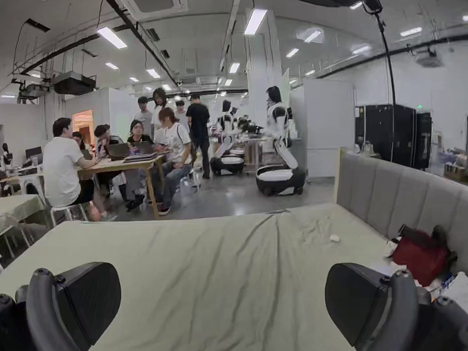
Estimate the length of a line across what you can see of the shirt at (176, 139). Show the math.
Real span ≈ 50.2 cm
Endpoints: (174, 123), (180, 161)
Span in the image = √((180 - 174)² + (161 - 123)²) = 38 px
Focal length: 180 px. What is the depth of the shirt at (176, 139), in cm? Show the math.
Depth = focal length × real span / span in the image = 180 × 50.2 / 38 = 237.8 cm
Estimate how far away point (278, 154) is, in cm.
257.9
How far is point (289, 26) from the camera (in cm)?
506.7
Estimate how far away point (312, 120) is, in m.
2.767
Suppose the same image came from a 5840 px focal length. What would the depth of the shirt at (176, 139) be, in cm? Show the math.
Depth = focal length × real span / span in the image = 5840 × 50.2 / 38 = 7714.9 cm
